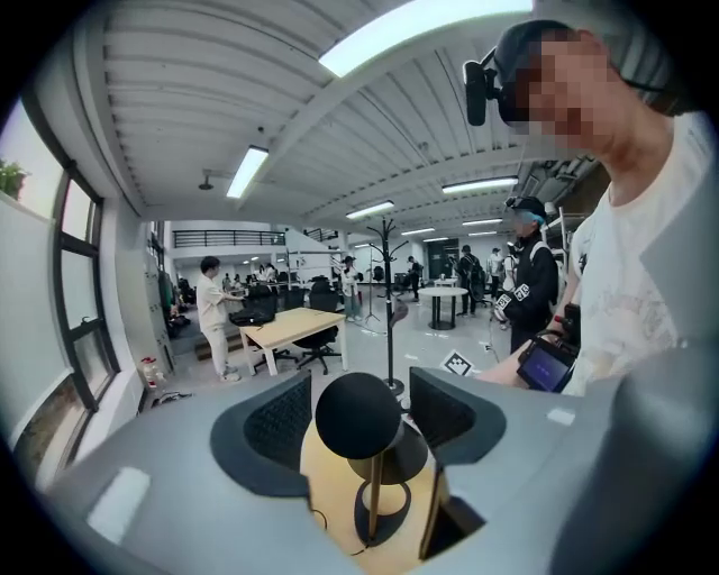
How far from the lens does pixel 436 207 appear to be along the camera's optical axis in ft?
13.849

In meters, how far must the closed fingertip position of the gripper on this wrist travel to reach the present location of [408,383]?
2.010

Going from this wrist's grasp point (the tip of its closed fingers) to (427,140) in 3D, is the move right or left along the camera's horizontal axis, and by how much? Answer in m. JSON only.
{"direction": "right", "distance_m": 0.893}

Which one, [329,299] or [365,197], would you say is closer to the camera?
[329,299]

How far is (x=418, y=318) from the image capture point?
391.0 centimetres

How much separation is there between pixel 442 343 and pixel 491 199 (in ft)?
12.714

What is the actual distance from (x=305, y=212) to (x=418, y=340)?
4121mm

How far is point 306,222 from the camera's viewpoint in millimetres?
4462

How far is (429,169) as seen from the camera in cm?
228.5

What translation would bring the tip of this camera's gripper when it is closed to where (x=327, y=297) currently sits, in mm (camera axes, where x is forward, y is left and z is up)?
(2244, 437, -76)

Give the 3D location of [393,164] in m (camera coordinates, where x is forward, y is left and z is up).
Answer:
(2.302, -0.565, 1.953)

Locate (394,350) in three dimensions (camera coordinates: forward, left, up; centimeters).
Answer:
(251.4, -57.4, -98.5)

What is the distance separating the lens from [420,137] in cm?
164.0

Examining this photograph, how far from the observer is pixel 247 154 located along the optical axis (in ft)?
3.989

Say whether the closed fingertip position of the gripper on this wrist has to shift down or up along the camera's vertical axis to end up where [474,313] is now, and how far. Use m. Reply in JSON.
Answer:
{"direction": "down", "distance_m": 0.604}

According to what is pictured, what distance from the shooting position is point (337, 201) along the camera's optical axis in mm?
3636

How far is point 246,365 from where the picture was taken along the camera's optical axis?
2201 millimetres

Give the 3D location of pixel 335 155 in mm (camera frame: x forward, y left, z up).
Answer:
(2002, 315, 1851)

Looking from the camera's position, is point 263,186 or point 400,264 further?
point 400,264

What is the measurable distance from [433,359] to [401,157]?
2971mm

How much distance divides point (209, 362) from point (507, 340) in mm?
4978

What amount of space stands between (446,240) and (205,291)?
6.471 metres

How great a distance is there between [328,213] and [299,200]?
0.799 meters

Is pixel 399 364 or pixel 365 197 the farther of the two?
pixel 365 197

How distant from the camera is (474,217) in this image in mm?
4808

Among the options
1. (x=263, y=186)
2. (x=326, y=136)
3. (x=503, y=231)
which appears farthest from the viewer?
(x=503, y=231)

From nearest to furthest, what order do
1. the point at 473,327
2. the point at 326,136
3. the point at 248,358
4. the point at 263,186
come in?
the point at 326,136, the point at 248,358, the point at 263,186, the point at 473,327
